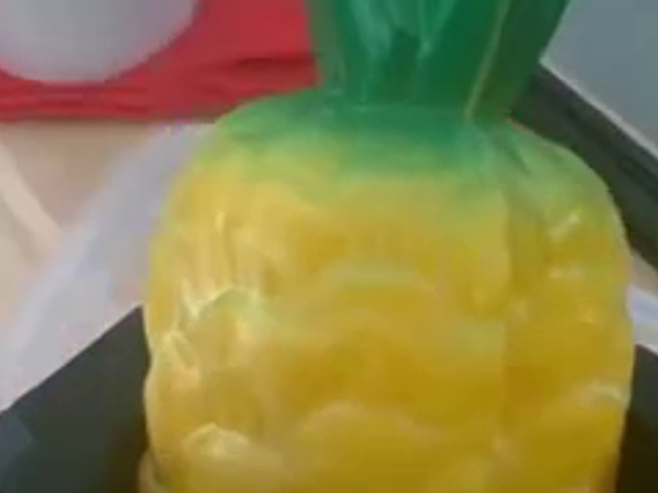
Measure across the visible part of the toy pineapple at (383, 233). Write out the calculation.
Real size ≈ 4.1 cm
Endpoints: (161, 225), (626, 242)
Size in pixels = √((626 − 161)² + (242 − 225)²) = 465 px
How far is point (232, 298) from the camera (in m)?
0.071
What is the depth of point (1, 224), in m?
0.321
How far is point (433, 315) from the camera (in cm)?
6.6
